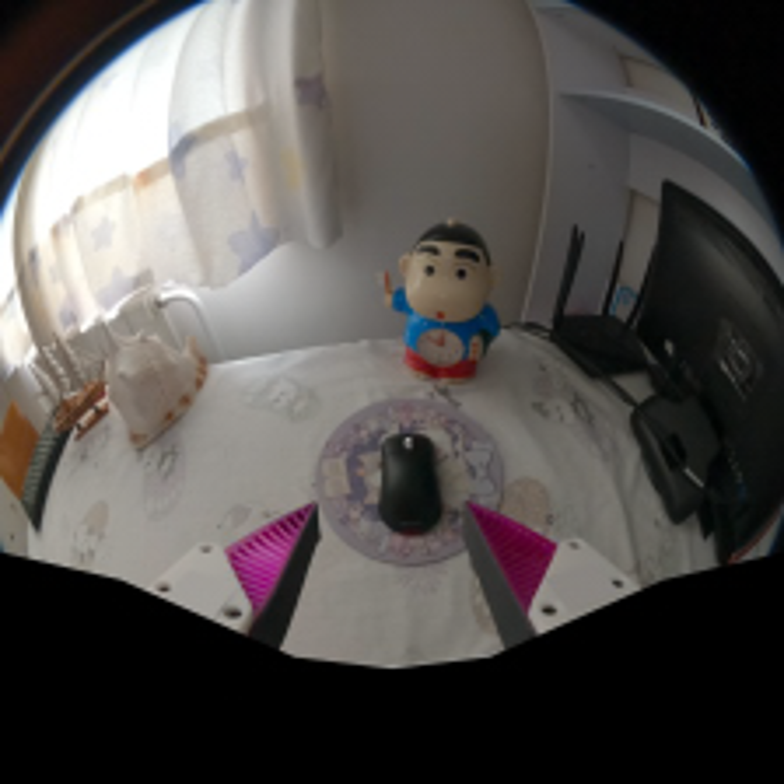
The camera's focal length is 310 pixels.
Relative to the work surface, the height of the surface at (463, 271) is 182 mm.
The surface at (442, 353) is 54 mm above the work surface.
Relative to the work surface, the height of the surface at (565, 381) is 0 mm.
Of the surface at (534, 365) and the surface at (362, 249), the surface at (534, 365) is lower.
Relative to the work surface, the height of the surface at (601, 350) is 30 mm.
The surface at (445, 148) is 315 mm above the work surface.
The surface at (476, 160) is 293 mm above the work surface.
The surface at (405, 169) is 263 mm above the work surface.
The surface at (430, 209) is 172 mm above the work surface.
